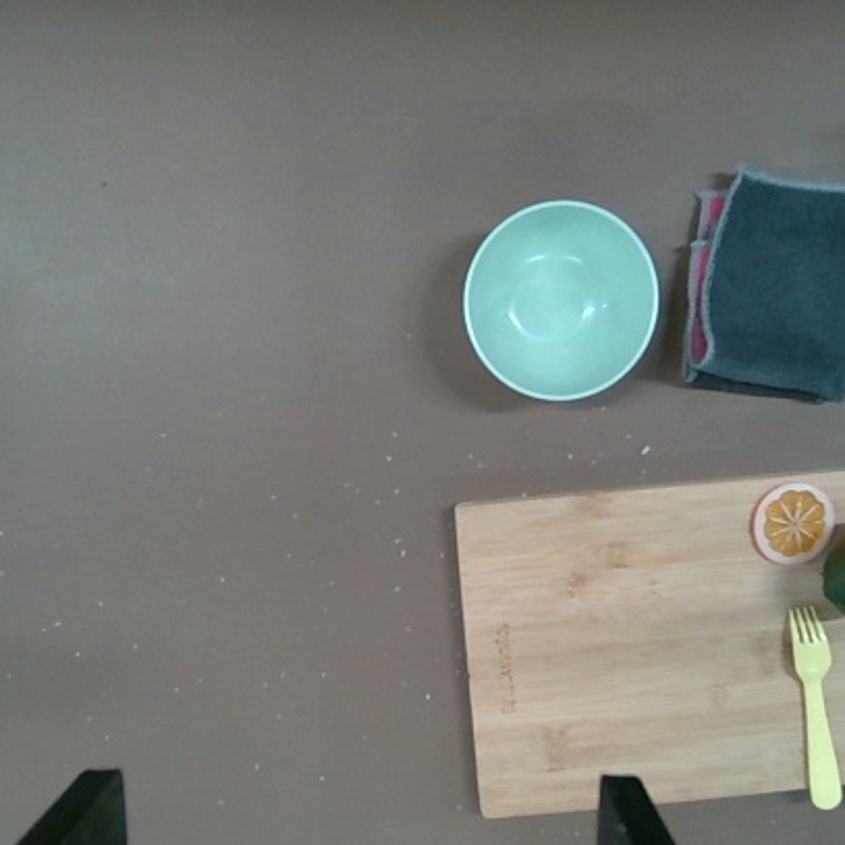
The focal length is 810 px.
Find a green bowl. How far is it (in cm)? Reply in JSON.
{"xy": [563, 279], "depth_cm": 52.4}
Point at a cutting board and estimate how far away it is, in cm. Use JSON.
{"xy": [628, 642], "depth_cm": 57.2}
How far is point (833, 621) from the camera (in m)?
0.57
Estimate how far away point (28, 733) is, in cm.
60.1
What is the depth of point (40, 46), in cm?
52.1
